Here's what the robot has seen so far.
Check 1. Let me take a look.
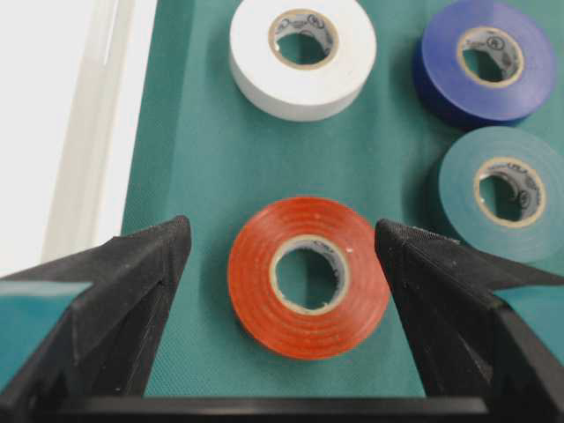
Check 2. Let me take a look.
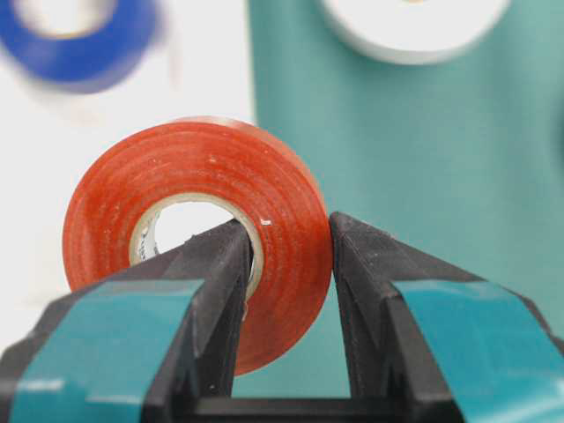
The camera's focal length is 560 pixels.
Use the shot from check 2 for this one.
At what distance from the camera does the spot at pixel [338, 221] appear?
Depth: 13.4 cm.
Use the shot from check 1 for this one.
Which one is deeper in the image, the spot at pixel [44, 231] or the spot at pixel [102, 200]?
The spot at pixel [44, 231] is further.
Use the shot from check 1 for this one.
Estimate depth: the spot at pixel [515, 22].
The camera is 30.1 cm from the spot at pixel [515, 22].
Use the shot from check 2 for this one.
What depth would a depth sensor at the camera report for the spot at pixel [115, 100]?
Maybe 24.9 cm.
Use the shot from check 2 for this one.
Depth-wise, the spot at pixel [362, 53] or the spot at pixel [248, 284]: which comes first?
The spot at pixel [248, 284], I think.
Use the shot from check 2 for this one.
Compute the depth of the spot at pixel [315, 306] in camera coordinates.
The spot at pixel [315, 306] sits about 13.9 cm away.
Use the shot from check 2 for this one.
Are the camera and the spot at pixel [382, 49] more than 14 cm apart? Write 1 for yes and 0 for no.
1
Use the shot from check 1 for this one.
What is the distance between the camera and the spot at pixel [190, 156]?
The depth is 27.8 cm.
